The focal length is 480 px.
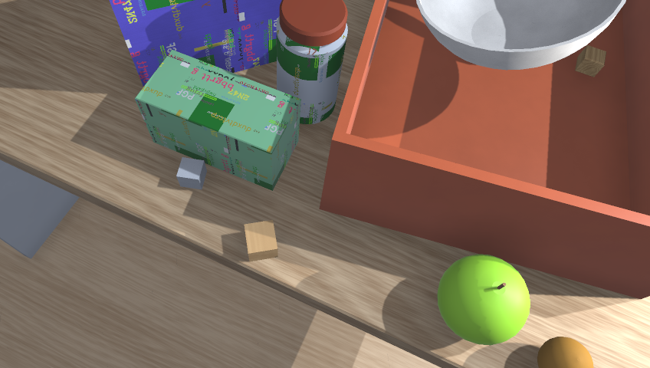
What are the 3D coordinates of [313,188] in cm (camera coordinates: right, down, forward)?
(-1.1, 0.4, 45.5)

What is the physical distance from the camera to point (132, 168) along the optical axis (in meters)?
0.449

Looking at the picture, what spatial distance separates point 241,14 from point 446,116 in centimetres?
22.9

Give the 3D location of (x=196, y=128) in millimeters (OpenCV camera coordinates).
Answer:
(-108, -47, 403)

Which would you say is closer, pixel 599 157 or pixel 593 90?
pixel 599 157

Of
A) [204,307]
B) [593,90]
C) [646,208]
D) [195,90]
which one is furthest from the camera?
[204,307]

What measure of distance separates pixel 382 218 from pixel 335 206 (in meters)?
0.043

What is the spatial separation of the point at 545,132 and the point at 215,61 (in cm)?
34.9

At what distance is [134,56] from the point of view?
0.436m

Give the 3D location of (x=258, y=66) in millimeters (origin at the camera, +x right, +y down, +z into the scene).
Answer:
(-71, -126, 516)

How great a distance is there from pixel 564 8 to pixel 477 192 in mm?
235

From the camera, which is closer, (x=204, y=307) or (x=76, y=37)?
(x=76, y=37)

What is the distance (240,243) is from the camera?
0.424m

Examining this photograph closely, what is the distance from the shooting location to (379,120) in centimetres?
49.4

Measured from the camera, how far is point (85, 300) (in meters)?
1.163

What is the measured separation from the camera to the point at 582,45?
15.25 inches

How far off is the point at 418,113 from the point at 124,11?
0.291m

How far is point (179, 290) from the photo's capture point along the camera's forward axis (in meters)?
1.192

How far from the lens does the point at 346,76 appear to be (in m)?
0.520

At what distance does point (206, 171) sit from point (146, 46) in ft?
0.406

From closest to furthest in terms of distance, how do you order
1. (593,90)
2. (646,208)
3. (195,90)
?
1. (195,90)
2. (646,208)
3. (593,90)

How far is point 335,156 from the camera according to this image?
14.06 inches

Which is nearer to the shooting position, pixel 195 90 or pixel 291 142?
pixel 195 90
